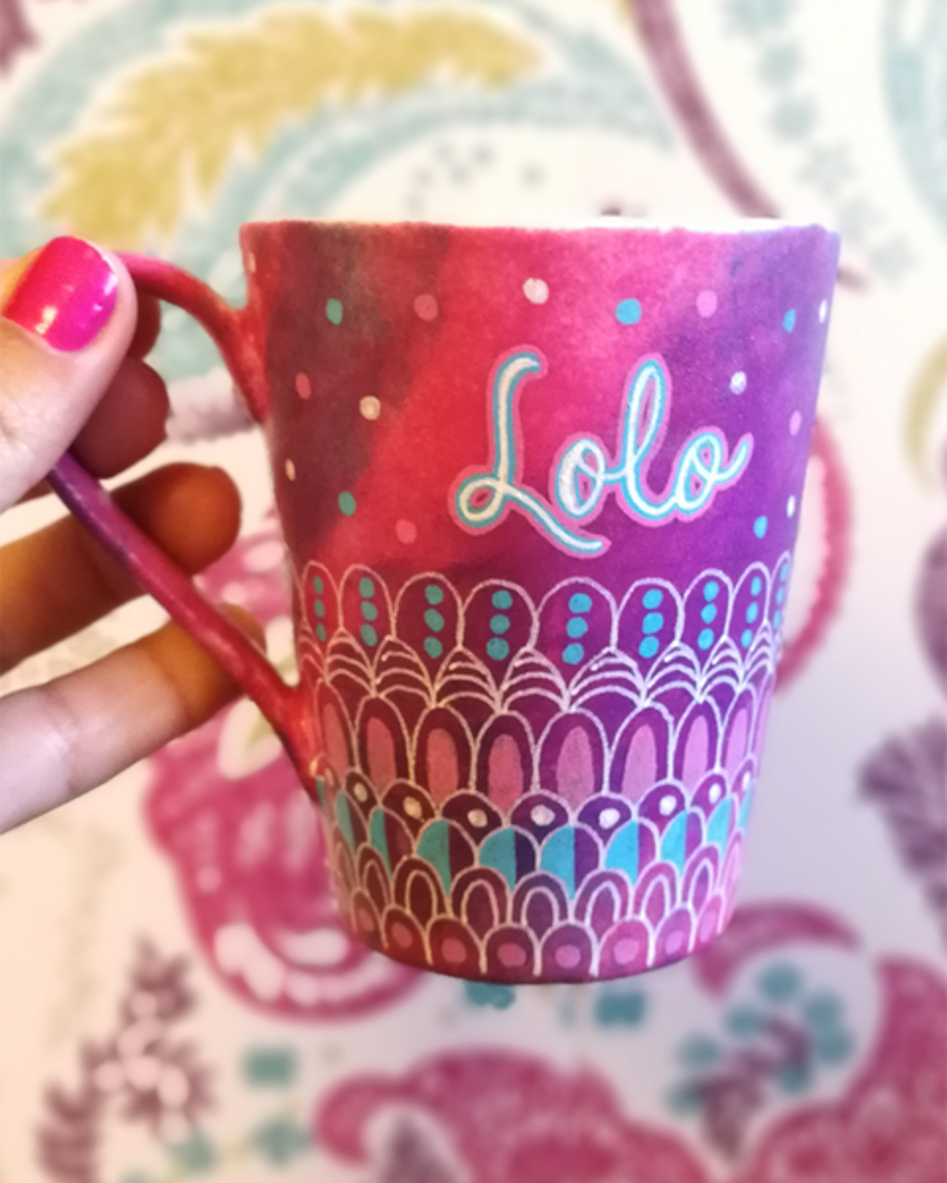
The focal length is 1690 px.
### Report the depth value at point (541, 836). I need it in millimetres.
251 millimetres.

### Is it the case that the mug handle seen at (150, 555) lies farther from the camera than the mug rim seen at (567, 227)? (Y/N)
Y.

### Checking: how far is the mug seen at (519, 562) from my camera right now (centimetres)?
23.5 centimetres.

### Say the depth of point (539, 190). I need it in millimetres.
334 millimetres.

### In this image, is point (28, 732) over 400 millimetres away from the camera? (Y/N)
N.

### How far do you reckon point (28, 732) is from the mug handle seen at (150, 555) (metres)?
0.051 metres.

